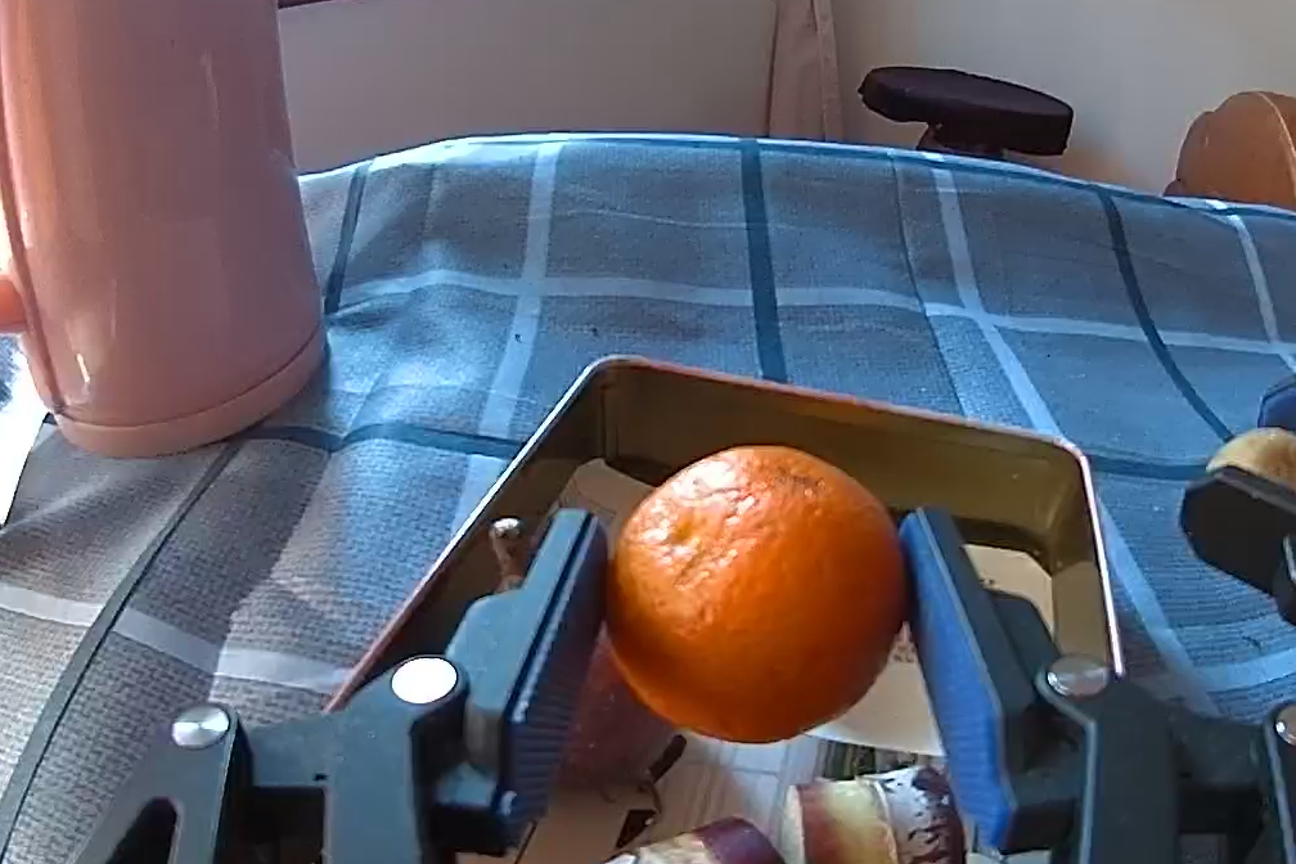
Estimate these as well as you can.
Suppose the orange seen at x=756, y=601 were placed in the pink kettle's spot. Would it appear smaller in the camera image than it does now? yes
If the lens is focused on the pink kettle, should I tell the photographer to turn the focus nearer or farther to sharpen the orange seen at x=756, y=601? nearer
In pixel coordinates where y counts downward from the top row, which of the pink kettle or the orange seen at x=756, y=601 has the smaller y value? the pink kettle
Which side of centre would the pink kettle appear on in a copy of this photo wrongly mirrored left-to-right once, left or right? right
If this image were a map with north pointing down, which of the pink kettle or the orange seen at x=756, y=601 would lie further north? the orange
If this image had been mistakenly mirrored left-to-right, on which side of the pink kettle would the orange seen at x=756, y=601 appear, left or right? left
